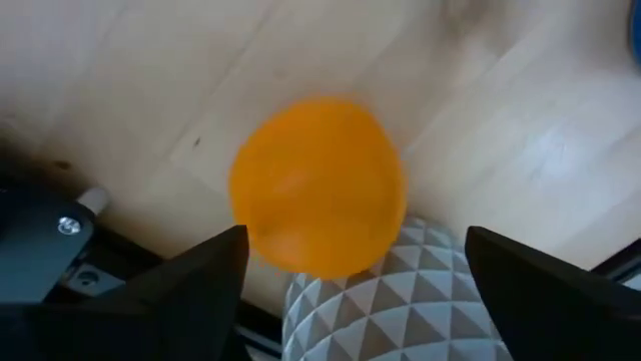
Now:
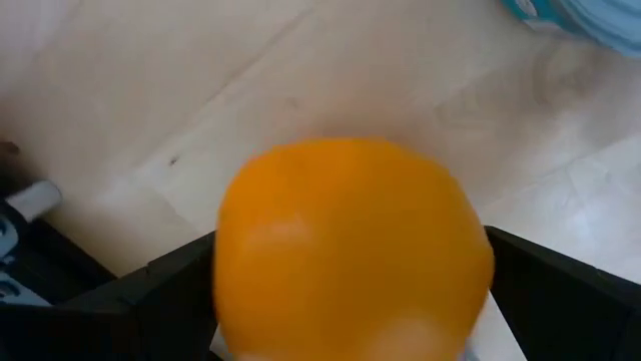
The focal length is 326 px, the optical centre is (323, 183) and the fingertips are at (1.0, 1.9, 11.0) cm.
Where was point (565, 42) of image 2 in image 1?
out of view
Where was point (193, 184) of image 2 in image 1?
[215, 157]
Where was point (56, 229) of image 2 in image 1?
[110, 227]
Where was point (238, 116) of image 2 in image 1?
[241, 93]
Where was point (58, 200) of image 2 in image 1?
[108, 201]
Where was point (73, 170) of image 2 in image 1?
[117, 171]
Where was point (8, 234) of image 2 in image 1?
[85, 226]
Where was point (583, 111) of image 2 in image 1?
[480, 34]
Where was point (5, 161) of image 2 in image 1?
[59, 176]
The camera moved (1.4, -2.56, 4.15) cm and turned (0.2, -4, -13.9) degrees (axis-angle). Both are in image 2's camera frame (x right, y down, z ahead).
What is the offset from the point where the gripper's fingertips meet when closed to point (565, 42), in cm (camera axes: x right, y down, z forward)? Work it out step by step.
Same point in image 1: out of view, so can't triangulate
Depth: about 9.8 cm
Right of the camera = (x - centre x) * depth / focal length = (565 - 323) * 9.8 / 326 = 7.3 cm
Down from the camera = (y - centre y) * depth / focal length = (42 - 183) * 9.8 / 326 = -4.2 cm
From the fingertips = (right, down, depth) - fingertips = (7.3, -4.2, 9.8) - (1.0, 1.9, 11.0) = (6.3, -6.1, -1.2) cm
Is that point where the fingertips would close? no
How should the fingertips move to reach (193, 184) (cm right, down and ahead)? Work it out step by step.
Same point in image 1: (215, 157)
Lens distortion: small
Without the rotation = (215, 157) rotated by (-0.2, 4, 13.9) degrees = (249, 137)
Shift in x = 249 - 193 = 56 px
Pixels from centre = 249 - 323 = -74 px
Depth = (focal length * move right - pixels from centre * move ahead) / shift = (326 * 1.4 - (-74) * 4.15) / 56 = (456.4 - (-307.1)) / 56 = 763.5 / 56 = 13.6 cm
Right of the camera = (x - centre x) * depth / focal length = (193 - 323) * 13.6 / 326 = -5.4 cm
Down from the camera = (y - centre y) * depth / focal length = (184 - 183) * 13.6 / 326 = 0.0 cm
From the fingertips = (right, down, depth) - fingertips = (-5.4, 0.0, 13.6) - (1.0, 1.9, 11.0) = (-6.4, -1.9, 2.6) cm
Is that point where the fingertips would close? no
